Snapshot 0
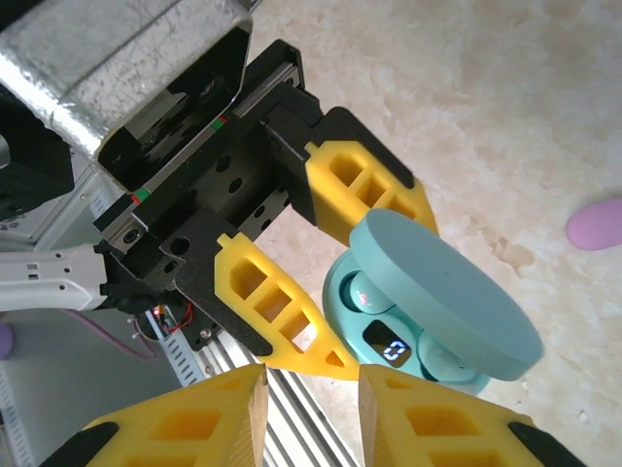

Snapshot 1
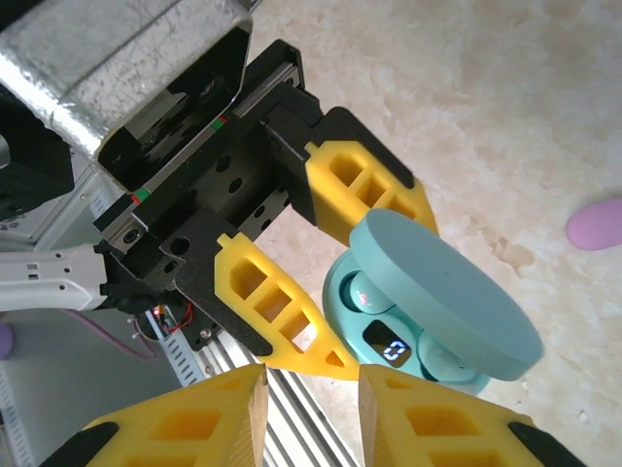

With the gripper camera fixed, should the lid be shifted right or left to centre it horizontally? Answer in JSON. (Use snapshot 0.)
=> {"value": "left"}
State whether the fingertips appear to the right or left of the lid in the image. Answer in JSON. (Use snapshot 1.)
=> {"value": "left"}
